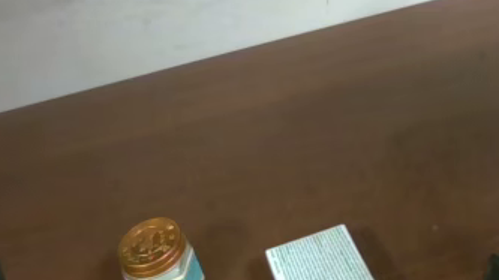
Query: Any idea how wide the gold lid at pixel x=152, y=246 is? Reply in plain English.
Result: The gold lid at pixel x=152, y=246 is approximately 1.5in in width.
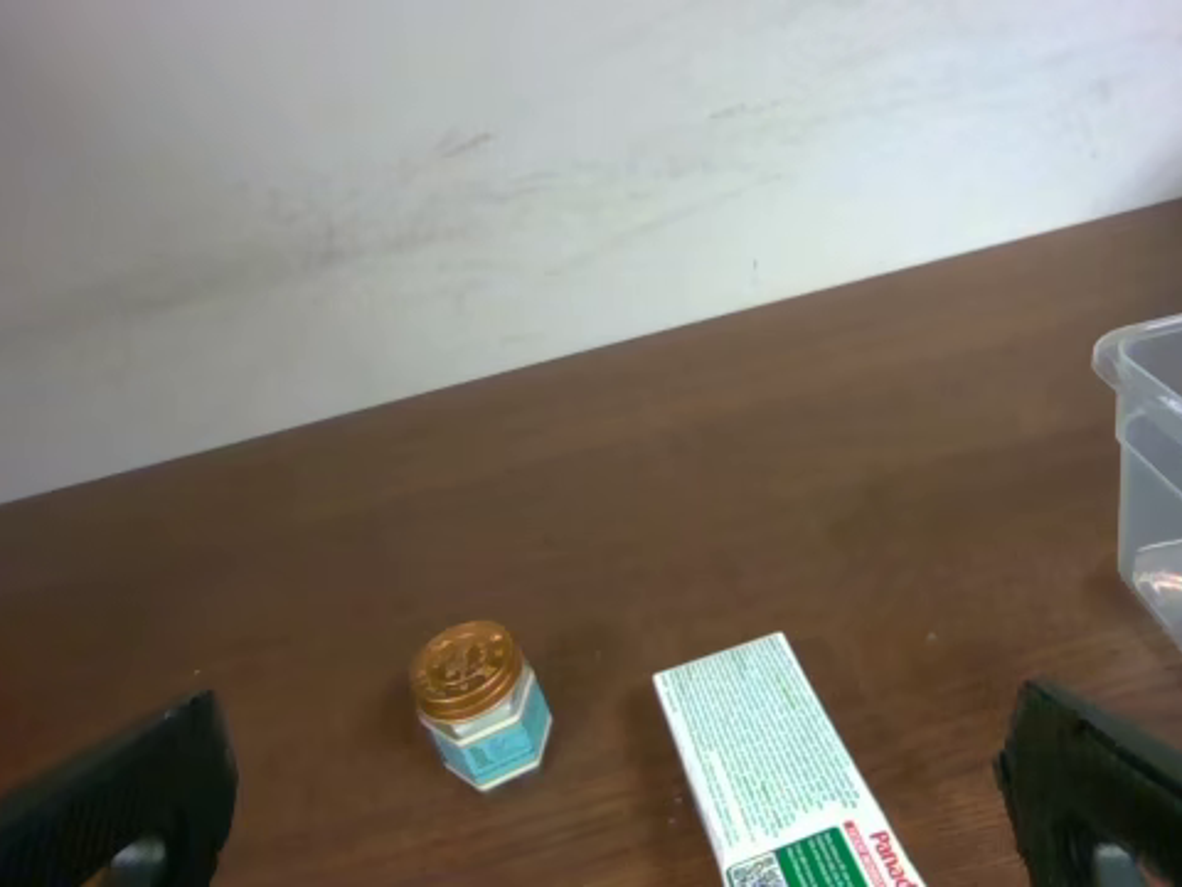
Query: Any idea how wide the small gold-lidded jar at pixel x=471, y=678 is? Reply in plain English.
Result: The small gold-lidded jar at pixel x=471, y=678 is approximately 1.6in in width.
